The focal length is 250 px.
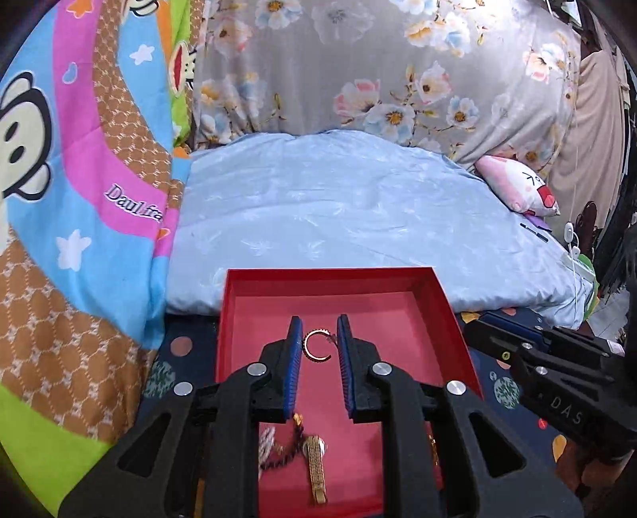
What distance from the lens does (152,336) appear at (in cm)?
23.9

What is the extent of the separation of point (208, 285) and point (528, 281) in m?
0.591

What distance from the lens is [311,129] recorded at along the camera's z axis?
90.2 centimetres

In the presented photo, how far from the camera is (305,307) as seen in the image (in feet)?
0.915

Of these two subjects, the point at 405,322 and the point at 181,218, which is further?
the point at 181,218

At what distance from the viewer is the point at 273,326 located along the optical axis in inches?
10.14

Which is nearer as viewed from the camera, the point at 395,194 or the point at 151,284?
the point at 151,284

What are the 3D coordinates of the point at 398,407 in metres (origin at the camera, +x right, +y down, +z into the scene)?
(0.022, 0.040, 0.055)

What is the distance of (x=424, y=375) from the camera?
0.235 m

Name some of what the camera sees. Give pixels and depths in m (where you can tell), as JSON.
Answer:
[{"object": "pink plush", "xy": [522, 187], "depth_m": 0.708}, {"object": "flowered grey cover", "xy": [378, 71], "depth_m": 0.704}, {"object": "red open box", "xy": [436, 308], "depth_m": 0.265}, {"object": "gold hoop earring", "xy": [316, 346]}, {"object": "light blue pillow", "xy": [339, 215], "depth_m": 0.461}, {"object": "dark beaded chain", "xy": [288, 459]}]

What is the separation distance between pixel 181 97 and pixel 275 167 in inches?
15.76

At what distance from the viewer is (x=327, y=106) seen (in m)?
0.828

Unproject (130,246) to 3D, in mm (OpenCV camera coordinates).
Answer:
(-249, -16, 254)

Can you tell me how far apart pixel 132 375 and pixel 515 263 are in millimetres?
696

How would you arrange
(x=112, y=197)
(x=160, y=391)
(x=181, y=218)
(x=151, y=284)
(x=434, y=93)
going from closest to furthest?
(x=160, y=391)
(x=151, y=284)
(x=112, y=197)
(x=181, y=218)
(x=434, y=93)

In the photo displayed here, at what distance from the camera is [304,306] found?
280 mm

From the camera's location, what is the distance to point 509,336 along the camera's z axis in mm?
108

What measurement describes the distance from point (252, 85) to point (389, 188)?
0.644m
